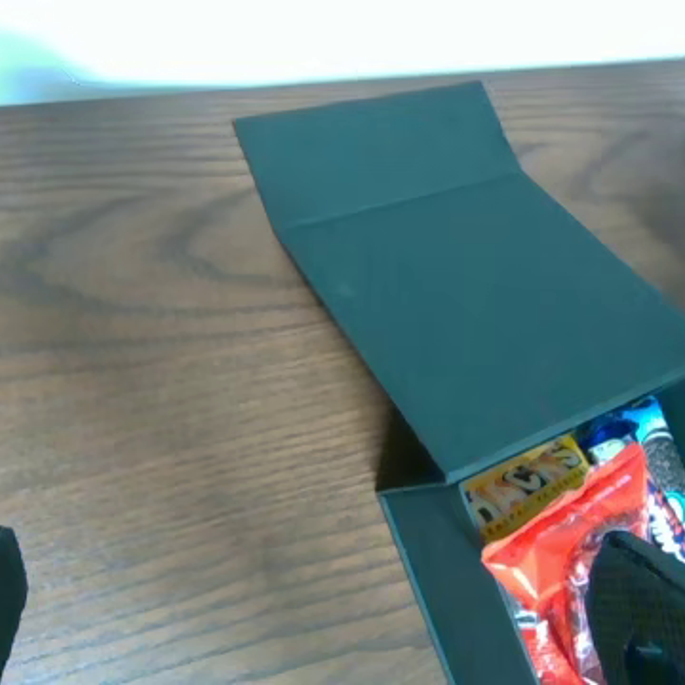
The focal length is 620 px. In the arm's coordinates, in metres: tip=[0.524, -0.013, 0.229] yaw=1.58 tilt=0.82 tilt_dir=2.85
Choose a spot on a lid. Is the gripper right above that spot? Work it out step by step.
Lid: at (510, 330)
Where the gripper would land: (153, 550)
Error right in the image ≈ 0.178 m
Error up in the image ≈ 0.118 m
Image right, in the arm's axes = (cos(yaw), sin(yaw)) = (cos(1.58), sin(1.58)) = (-0.009, 1.000)
Image up, in the arm's axes = (-sin(yaw), cos(yaw)) = (-1.000, -0.009)
Move = error right * image right + error up * image up = 0.178 * (-0.009, 1.000) + 0.118 * (-1.000, -0.009) = (-0.120, 0.177) m
New position = tip + move = (0.524, -0.013) + (-0.120, 0.177) = (0.404, 0.164) m
Length of the move = sqrt((-0.120)^2 + 0.177^2) = 0.214 m
Lined up (within 0.02 m)? 0.214 >= 0.02, so no
